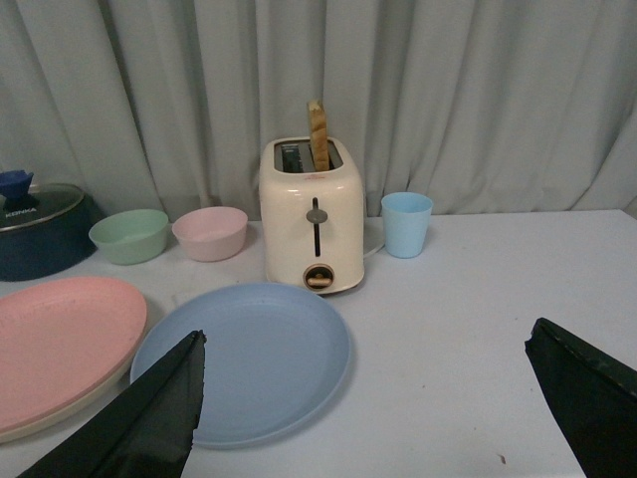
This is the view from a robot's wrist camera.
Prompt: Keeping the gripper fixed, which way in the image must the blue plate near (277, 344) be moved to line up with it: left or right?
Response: right

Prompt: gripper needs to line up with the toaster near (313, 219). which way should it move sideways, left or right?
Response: left

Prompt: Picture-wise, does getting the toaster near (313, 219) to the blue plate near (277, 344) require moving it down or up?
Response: down

